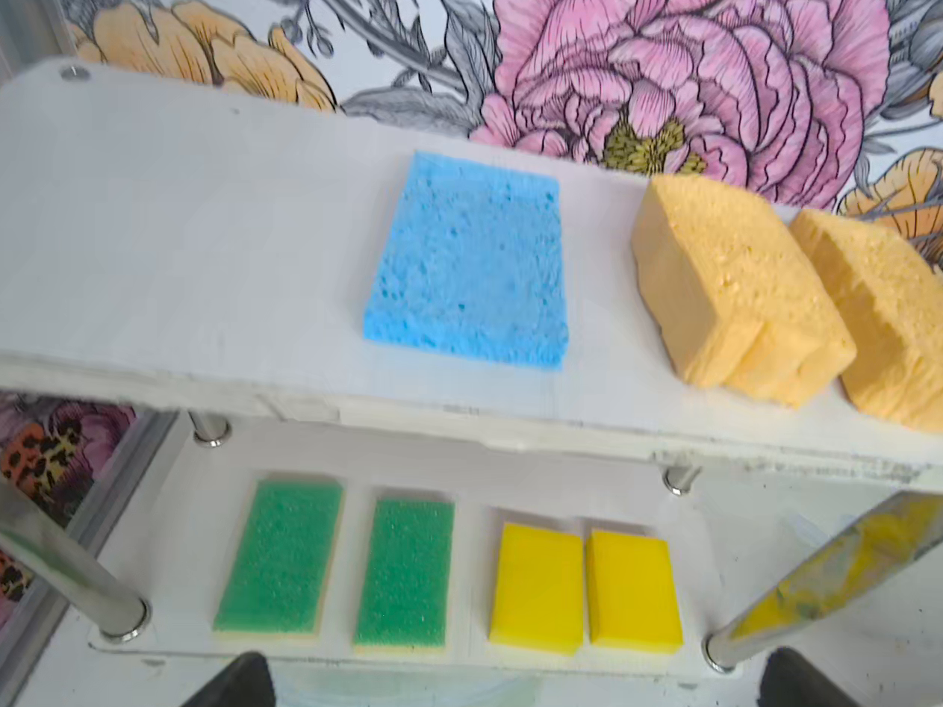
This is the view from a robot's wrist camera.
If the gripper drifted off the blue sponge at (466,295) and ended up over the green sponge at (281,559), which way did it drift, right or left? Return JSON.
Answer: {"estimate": "left"}
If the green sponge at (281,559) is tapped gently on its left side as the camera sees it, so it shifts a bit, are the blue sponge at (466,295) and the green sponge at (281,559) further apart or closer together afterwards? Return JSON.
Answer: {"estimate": "closer together"}
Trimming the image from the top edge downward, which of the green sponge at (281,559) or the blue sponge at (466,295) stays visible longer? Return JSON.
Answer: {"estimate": "the green sponge"}
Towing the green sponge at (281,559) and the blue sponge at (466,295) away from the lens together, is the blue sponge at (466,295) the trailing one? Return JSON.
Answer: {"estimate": "yes"}
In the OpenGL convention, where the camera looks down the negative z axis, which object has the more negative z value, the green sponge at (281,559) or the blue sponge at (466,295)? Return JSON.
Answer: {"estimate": "the green sponge"}
